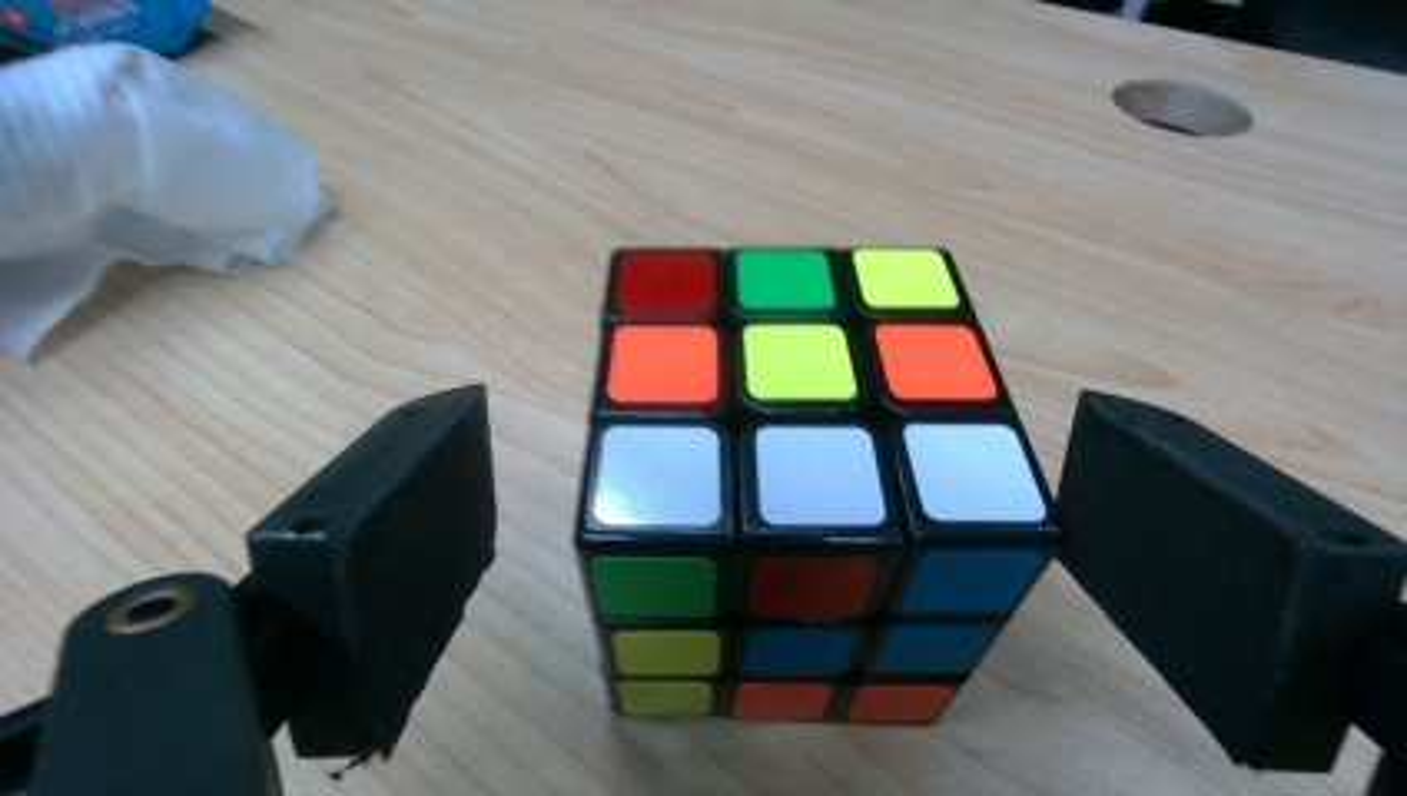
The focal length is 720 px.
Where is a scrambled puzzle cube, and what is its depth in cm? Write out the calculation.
Location: (817, 519)
Opposite edges: (585, 485), (1043, 485)
Apparent size = 1043 − 585 = 458 px
Actual size ≈ 4.8 cm
Depth = focal length × actual size / apparent size = 720 × 4.8 / 458 = 7.5 cm
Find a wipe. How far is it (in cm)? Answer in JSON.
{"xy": [154, 177], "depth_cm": 17.9}
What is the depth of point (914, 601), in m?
0.080
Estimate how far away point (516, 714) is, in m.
0.121
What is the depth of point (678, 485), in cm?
7.5
